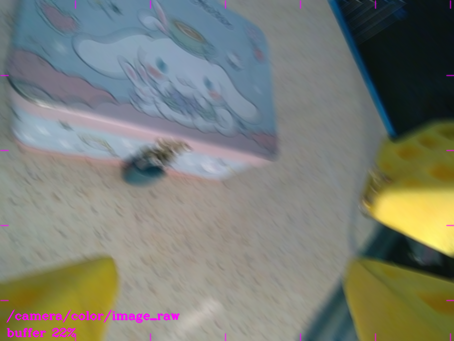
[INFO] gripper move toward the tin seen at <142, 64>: 5.4 cm left, 5.5 cm up and 10.6 cm forward
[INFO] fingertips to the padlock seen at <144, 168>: 12.6 cm
